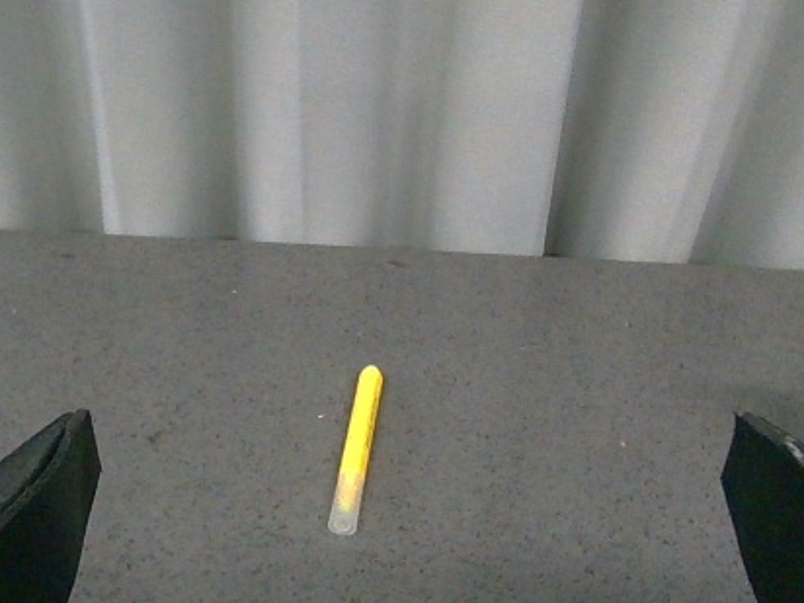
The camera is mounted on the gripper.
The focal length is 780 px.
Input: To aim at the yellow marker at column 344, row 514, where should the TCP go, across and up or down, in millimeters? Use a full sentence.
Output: Getting the TCP in line with the yellow marker takes 2 mm to the left and 253 mm down.
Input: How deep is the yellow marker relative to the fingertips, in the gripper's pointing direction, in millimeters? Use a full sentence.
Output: To be level with the yellow marker, the gripper must still advance 227 mm.
